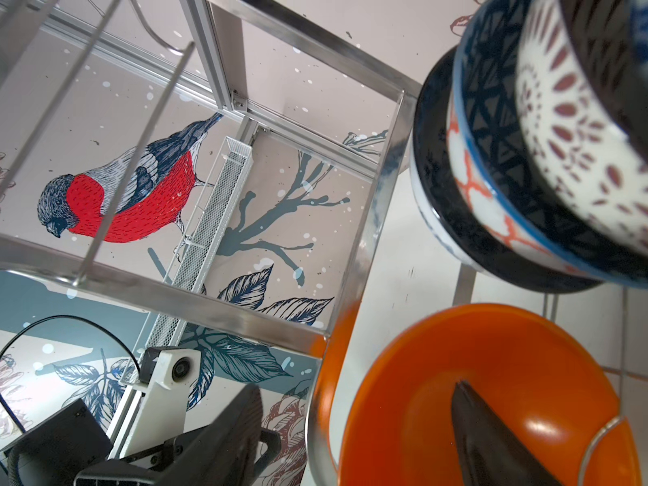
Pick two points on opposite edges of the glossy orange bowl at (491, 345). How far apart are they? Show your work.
True span ≈ 10.0 cm
Opposite edges: (357, 395), (616, 395)
Apparent span = 616 − 357 = 259 px
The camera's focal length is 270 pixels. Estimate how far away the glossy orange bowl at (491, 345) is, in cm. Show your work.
Distance from the camera = focal length × true span / apparent span = 270 × 10.0 / 259 = 10.4 cm
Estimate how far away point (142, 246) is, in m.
0.575
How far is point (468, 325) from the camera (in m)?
0.107
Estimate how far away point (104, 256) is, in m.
0.555
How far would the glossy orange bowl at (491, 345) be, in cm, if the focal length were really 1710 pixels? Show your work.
Distance from the camera = focal length × true span / apparent span = 1710 × 10.0 / 259 = 66.0 cm
